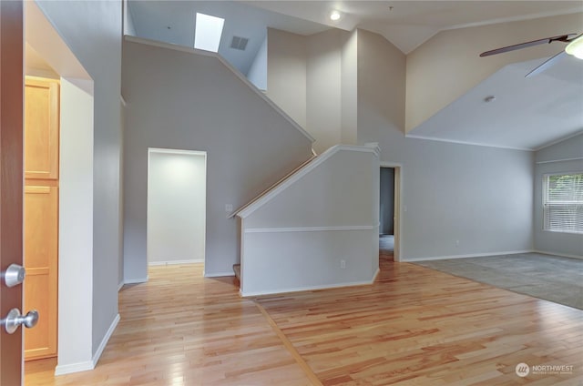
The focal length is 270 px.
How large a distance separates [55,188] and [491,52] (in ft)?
14.0

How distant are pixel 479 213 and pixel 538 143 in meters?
2.56

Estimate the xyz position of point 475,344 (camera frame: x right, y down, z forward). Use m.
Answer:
(1.68, 1.39, 2.47)

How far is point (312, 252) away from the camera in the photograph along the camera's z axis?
392 centimetres

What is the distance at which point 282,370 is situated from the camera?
208cm

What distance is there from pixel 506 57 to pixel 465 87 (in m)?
0.69

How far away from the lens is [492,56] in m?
4.52

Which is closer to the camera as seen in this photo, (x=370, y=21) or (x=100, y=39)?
(x=100, y=39)

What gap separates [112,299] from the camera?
105 inches

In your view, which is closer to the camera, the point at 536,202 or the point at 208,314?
the point at 208,314

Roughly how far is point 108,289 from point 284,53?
231 inches

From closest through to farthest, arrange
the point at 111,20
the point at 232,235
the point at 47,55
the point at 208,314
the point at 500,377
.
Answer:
the point at 47,55 → the point at 500,377 → the point at 111,20 → the point at 208,314 → the point at 232,235

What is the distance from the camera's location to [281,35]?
6.29 metres

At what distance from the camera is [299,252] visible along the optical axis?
385 centimetres

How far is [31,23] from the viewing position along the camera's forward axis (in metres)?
1.31

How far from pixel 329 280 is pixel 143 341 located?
2454 millimetres

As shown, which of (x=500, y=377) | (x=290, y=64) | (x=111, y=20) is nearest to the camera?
(x=500, y=377)

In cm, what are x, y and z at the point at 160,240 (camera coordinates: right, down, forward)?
(-256, 94, 529)

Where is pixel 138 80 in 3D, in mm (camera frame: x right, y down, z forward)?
(-2421, -1774, 4258)

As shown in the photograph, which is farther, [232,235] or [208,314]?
[232,235]

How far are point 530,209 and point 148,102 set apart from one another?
30.9 feet

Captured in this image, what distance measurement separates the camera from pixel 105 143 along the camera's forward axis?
235 centimetres

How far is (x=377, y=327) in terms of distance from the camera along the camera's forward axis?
2.79 m
